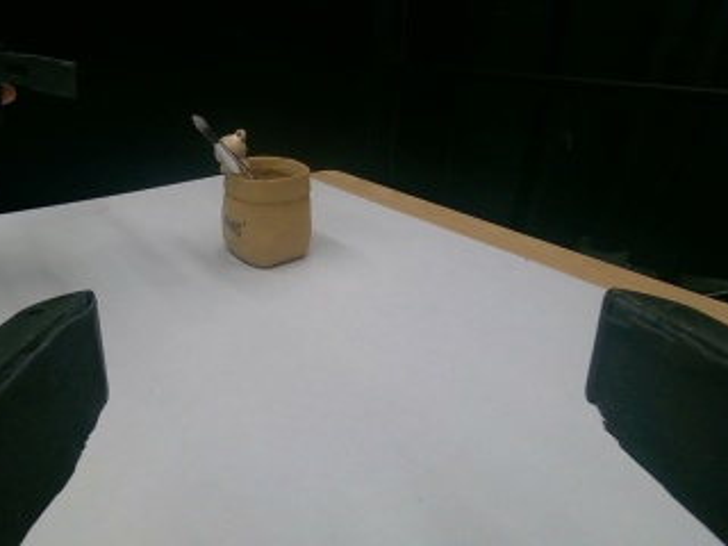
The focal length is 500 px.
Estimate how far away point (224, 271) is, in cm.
41.7
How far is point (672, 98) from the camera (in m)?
0.945
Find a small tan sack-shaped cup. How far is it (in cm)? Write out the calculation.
Position in the image: (269, 199)
Edges: (224, 212), (310, 212)
Span in pixels = 310 - 224 = 86 px
True span ≈ 7.3 cm
Distance = focal length · true span / span in pixels = 500 · 7.3 / 86 = 42.4 cm
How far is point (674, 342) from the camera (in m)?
0.071
